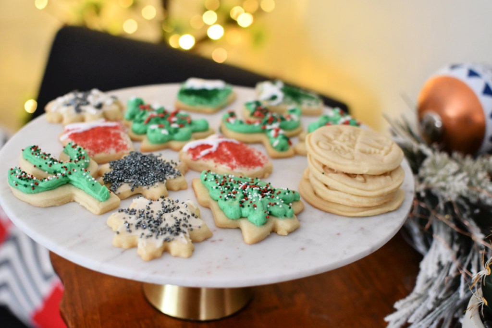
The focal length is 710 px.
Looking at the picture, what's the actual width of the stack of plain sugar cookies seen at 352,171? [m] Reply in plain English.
The breadth of the stack of plain sugar cookies seen at 352,171 is about 0.074 meters.

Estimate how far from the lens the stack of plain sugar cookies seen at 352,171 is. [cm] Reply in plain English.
From the lens, the stack of plain sugar cookies seen at 352,171 is about 51.0 centimeters away.

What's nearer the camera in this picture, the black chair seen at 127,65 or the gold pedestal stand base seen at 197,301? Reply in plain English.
When the black chair seen at 127,65 and the gold pedestal stand base seen at 197,301 are compared by distance to the camera, the closer is the gold pedestal stand base.

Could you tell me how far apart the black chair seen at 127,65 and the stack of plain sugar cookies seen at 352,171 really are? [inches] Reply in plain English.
The black chair seen at 127,65 and the stack of plain sugar cookies seen at 352,171 sit about 17.8 inches from each other.

